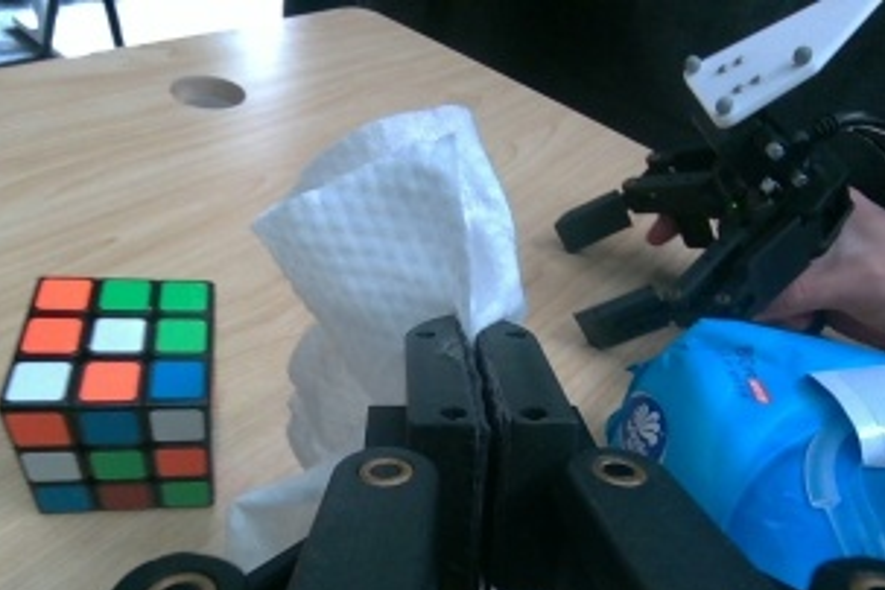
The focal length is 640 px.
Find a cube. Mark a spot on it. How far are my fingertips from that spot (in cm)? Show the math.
Where the fingertips would meet: at (459, 393), depth ~ 11.4 cm
Cube: at (106, 389), depth ~ 17.9 cm
Ahead = object depth - fingertip depth = 17.9 - 11.4 = 6.5 cm
Right of the fingertips ~ -9.4 cm
Down from the fingertips ~ 0.3 cm
Distance = sqrt(ahead**2 + right**2 + down**2) = sqrt(6.5**2 + (-9.4)**2 + 0.3**2) = 11.4 cm
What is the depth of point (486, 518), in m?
0.084
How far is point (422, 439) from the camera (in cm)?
7.8
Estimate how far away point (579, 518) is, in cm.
6.8
